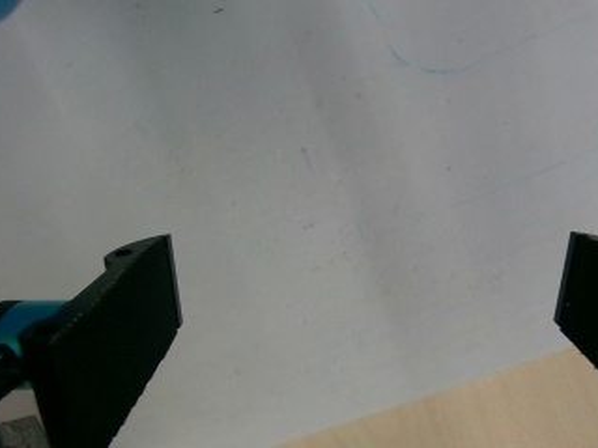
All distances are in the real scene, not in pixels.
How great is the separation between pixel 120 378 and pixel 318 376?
0.712ft

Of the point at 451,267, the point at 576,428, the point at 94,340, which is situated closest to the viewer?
the point at 94,340

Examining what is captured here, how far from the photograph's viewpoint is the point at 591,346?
8.6cm

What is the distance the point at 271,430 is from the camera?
0.951ft

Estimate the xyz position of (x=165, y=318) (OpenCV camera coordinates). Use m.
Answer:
(-0.031, 0.022, 0.098)

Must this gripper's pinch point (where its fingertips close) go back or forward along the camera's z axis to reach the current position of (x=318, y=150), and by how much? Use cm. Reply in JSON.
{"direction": "forward", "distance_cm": 12.1}

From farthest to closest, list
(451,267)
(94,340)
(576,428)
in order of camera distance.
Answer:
(576,428) > (451,267) > (94,340)

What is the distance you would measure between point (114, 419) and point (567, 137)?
0.252 meters

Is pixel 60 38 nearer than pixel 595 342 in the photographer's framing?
No

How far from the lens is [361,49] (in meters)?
0.216

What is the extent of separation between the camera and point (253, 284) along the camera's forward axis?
258mm

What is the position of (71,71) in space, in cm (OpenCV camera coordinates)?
(-12.4, -8.3, 22.8)

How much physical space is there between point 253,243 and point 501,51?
177mm

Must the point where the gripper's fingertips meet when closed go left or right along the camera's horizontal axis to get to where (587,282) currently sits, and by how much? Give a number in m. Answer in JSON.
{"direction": "right", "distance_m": 0.049}

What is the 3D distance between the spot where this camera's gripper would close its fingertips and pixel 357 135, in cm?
13.2

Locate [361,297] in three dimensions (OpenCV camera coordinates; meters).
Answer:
(0.040, 0.047, 0.257)

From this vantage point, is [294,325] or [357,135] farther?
[294,325]

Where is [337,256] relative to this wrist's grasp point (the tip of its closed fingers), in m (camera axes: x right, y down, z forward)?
(0.008, 0.014, 0.138)

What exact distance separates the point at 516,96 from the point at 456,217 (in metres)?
0.075

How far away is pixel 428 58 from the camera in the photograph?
0.215 metres

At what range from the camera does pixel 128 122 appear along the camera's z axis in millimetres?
234

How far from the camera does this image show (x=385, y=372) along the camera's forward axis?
27.2 centimetres

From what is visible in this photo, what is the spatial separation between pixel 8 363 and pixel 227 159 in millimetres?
181

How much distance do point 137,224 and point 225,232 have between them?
0.053m

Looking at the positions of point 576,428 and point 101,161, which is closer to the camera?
point 101,161

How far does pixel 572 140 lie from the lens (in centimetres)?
22.3

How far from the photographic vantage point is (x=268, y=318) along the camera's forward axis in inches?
10.40
